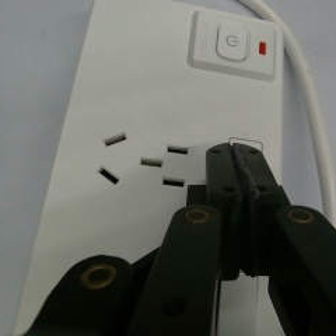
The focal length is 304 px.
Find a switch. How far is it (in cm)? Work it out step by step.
Pixel: (231, 41)
Edge pixels: (217, 41), (246, 41)
Apparent span = 246 - 217 = 29 px
True span: about 1.3 cm
Distance = focal length * true span / apparent span = 304 * 1.3 / 29 = 13.6 cm
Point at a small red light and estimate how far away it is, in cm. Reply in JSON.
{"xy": [263, 46], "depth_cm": 13.4}
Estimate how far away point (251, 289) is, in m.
0.094
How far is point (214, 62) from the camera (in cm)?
12.8
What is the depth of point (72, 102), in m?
0.113
